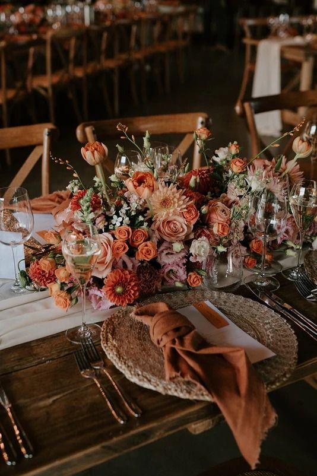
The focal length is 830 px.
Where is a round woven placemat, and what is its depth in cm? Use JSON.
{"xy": [151, 360], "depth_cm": 144.0}
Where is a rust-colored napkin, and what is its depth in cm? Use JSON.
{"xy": [214, 374], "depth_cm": 138.3}
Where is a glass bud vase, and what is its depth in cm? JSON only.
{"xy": [224, 269], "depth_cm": 168.8}
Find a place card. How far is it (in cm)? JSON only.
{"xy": [224, 330], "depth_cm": 153.1}
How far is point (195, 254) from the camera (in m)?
1.63
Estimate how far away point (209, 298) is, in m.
1.64
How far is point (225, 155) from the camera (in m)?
1.80
